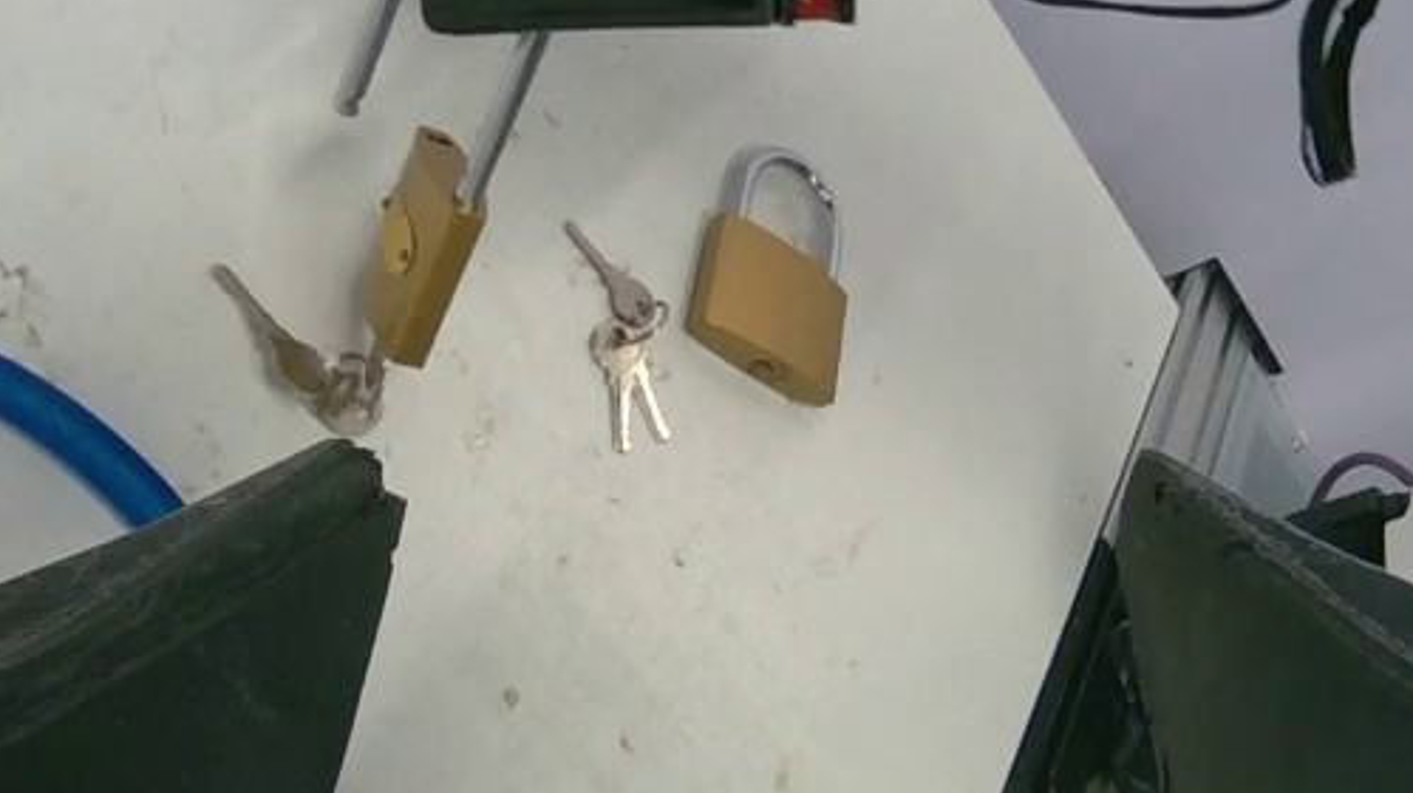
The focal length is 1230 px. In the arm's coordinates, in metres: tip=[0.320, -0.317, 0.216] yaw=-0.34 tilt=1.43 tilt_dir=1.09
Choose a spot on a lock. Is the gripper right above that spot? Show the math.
Lock: pixel (428, 225)
Spot straight below the gripper: (133, 696)
Error right in the picture ≈ 0.028 m
Error up in the picture ≈ 0.118 m
Picture right, in the arm's axes = (cos(yaw), sin(yaw)) = (cos(-0.34), sin(-0.34)) = (0.943, -0.333)
Picture up, in the arm's axes = (-sin(yaw), cos(yaw)) = (0.333, 0.943)
Move = error right × picture right + error up × picture up = 0.028 × (0.943, -0.333) + 0.118 × (0.333, 0.943) = (0.066, 0.102) m
Target = tip + move = (0.320, -0.317) + (0.066, 0.102) = (0.386, -0.215) m
Length of the move = √(0.066² + 0.102²) = 0.121 m
Lined up (within 0.02 m)? 0.121 ≥ 0.02, so no
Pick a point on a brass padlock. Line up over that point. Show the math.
Brass padlock: pixel (763, 315)
Spot straight below the gripper: (133, 696)
Error right in the picture ≈ 0.172 m
Error up in the picture ≈ 0.157 m
Picture right, in the arm's axes = (cos(yaw), sin(yaw)) = (cos(-0.34), sin(-0.34)) = (0.943, -0.333)
Picture up, in the arm's axes = (-sin(yaw), cos(yaw)) = (0.333, 0.943)
Move = error right × picture right + error up × picture up = 0.172 × (0.943, -0.333) + 0.157 × (0.333, 0.943) = (0.214, 0.091) m
Target = tip + move = (0.320, -0.317) + (0.214, 0.091) = (0.534, -0.226) m
Length of the move = √(0.214² + 0.091²) = 0.233 m
Lined up before the move (within 0.02 m)? 0.233 ≥ 0.02, so no
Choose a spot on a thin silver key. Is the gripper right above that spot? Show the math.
Thin silver key: pixel (621, 346)
Spot straight below the gripper: (133, 696)
Error right in the picture ≈ 0.124 m
Error up in the picture ≈ 0.133 m
Picture right, in the arm's axes = (cos(yaw), sin(yaw)) = (cos(-0.34), sin(-0.34)) = (0.943, -0.333)
Picture up, in the arm's axes = (-sin(yaw), cos(yaw)) = (0.333, 0.943)
Move = error right × picture right + error up × picture up = 0.124 × (0.943, -0.333) + 0.133 × (0.333, 0.943) = (0.161, 0.084) m
Target = tip + move = (0.320, -0.317) + (0.161, 0.084) = (0.481, -0.233) m
Length of the move = √(0.161² + 0.084²) = 0.182 m
Lined up (within 0.02 m)? 0.182 ≥ 0.02, so no
